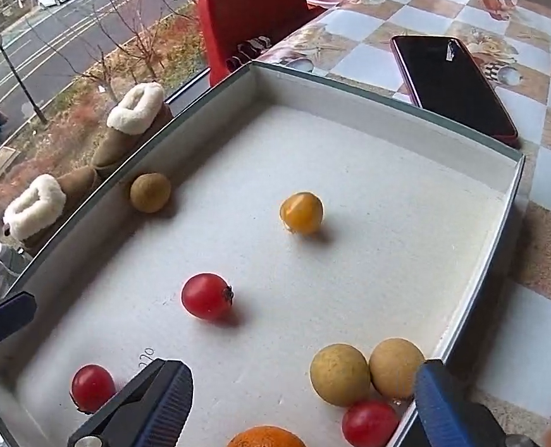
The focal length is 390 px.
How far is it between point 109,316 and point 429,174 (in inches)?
8.36

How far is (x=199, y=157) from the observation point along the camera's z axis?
271mm

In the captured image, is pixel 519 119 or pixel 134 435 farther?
pixel 519 119

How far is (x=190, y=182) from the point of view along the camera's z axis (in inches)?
10.07

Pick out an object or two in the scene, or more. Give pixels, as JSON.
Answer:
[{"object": "big shallow tray", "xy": [476, 303]}]

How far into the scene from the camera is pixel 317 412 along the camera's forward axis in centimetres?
15.8

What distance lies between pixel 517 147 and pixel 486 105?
4.2 cm

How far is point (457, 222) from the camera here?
8.25 inches

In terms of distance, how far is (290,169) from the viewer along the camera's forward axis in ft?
0.821

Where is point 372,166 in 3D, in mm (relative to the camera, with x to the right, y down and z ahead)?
(62, -37, 244)

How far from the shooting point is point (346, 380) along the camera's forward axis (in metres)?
0.143

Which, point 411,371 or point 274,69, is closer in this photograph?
point 411,371

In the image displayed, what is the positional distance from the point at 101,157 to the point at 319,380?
0.830m

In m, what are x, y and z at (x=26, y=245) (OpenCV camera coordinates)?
(-0.532, 0.032, 0.708)

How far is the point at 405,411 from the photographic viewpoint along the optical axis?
144mm

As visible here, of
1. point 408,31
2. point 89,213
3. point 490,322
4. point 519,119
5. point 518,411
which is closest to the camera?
point 518,411

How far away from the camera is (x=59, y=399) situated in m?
0.175

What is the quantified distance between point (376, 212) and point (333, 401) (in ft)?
0.374
